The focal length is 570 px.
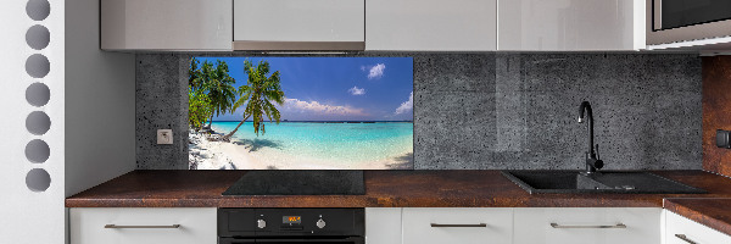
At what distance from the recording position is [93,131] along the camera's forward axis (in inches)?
88.5

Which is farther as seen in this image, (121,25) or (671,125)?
(671,125)

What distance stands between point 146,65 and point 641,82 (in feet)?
7.73

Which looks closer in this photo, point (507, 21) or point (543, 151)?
point (507, 21)

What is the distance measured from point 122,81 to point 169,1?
50 centimetres

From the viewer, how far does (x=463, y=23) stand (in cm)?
230

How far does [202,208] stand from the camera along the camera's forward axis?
6.60ft

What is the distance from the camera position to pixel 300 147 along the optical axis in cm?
273

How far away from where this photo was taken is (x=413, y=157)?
273 centimetres

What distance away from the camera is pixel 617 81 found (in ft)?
8.84

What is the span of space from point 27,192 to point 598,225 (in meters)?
2.05

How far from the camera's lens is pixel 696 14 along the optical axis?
197 centimetres

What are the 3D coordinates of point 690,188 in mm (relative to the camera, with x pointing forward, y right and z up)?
(2105, 1208, -247)

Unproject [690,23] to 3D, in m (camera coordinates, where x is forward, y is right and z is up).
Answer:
(2.00, 1.15, 0.35)

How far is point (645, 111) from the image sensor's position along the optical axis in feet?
8.85

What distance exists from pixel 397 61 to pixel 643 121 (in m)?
1.21

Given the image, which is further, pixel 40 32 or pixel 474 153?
pixel 474 153

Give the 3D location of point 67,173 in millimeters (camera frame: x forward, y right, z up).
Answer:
(2039, -1073, -187)

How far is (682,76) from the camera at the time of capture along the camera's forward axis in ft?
8.80

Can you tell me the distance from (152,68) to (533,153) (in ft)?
6.11

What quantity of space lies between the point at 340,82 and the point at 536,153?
39.4 inches
